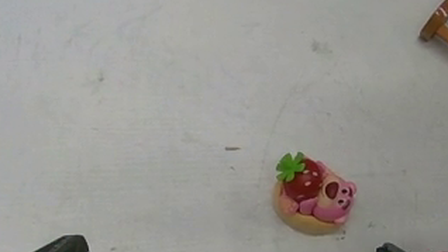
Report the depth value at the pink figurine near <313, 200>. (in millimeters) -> 408mm
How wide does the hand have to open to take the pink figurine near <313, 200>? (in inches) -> 2.3in
